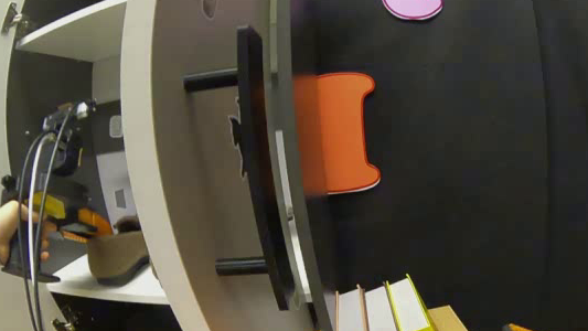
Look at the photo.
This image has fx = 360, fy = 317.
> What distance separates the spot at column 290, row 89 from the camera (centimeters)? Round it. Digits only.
39
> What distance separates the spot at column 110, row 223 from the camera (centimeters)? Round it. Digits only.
79
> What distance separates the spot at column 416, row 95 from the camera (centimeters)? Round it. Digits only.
86
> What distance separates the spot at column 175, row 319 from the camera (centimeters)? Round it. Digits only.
72
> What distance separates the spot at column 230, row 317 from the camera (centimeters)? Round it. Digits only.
18
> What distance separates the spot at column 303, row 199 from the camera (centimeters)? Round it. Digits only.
40
